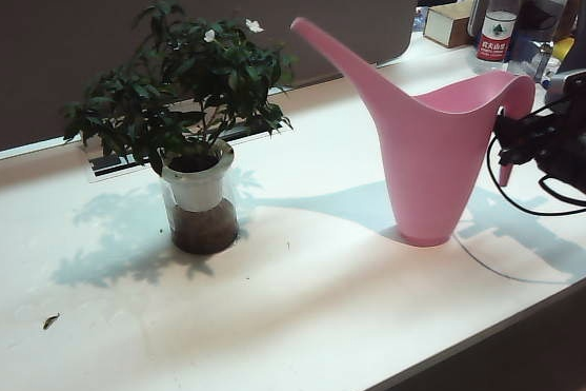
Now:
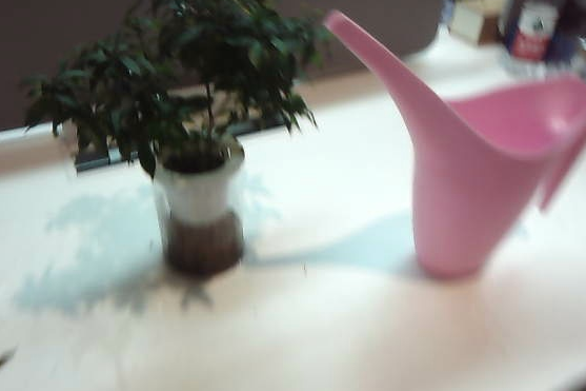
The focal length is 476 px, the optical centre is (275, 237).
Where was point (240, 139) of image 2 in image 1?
[230, 143]
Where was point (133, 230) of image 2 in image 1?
[146, 220]
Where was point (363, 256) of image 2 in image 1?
[336, 234]
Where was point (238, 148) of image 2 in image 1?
[229, 149]
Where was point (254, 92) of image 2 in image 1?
[237, 106]
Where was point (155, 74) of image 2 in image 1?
[159, 96]
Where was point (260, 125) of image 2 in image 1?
[251, 128]
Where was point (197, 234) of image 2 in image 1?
[198, 220]
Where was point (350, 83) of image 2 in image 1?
[332, 87]
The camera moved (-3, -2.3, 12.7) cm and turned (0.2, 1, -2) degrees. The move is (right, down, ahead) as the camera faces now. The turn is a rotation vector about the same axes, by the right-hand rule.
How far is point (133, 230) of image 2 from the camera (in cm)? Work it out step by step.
Match in image 1: (146, 220)
Lens distortion: small
Without the rotation = (146, 220) rotated by (-0.2, -1, 2) degrees = (138, 217)
Parallax in y = 217 - 230 = -13 px
Pixels from centre = 217 - 237 = -20 px
Depth = (focal length * move down - pixels from centre * move ahead) / parallax = (476 * (-2.3) - (-20) * 12.7) / (-13) = (-1094.8 - (-254)) / (-13) = -840.8 / (-13) = 64.7 cm
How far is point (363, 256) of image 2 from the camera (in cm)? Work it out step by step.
Match in image 1: (336, 234)
Lens distortion: small
Without the rotation = (336, 234) rotated by (-0.2, -1, 2) degrees = (328, 238)
Parallax in x = 328 - 363 = -35 px
Pixels from centre = 328 - 275 = 53 px
Depth = (focal length * move right - pixels from centre * move ahead) / parallax = (476 * (-3) - 53 * 12.7) / (-35) = (-1428 - 673.1) / (-35) = -2101.1 / (-35) = 60.0 cm
